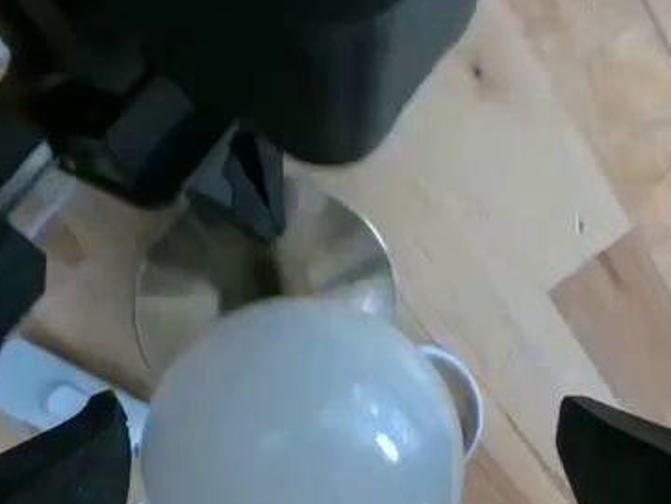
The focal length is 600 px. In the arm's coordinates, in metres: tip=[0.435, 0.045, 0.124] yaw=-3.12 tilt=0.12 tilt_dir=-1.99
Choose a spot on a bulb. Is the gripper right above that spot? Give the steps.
Bulb: pixel (303, 456)
Spot straight below the gripper: (348, 421)
Gap right in the picture: about -0.009 m
Gap up in the picture: about 0.001 m
Picture right, in the arm's axes = (cos(yaw), sin(yaw)) = (cos(-3.12), sin(-3.12)) = (-1.000, -0.022)
Picture up, in the arm's axes = (-sin(yaw), cos(yaw)) = (0.022, -1.000)
Move = gap right * picture right + gap up * picture up = -0.009 * (-1.000, -0.022) + 0.001 * (0.022, -1.000) = (0.009, -0.001) m
New position = tip + move = (0.435, 0.045) + (0.009, -0.001) = (0.444, 0.044) m
Length of the move = sqrt(0.009^2 + (-0.001)^2) = 0.009 m
Lined up (within 0.02 m)? 0.009 < 0.02, so yes
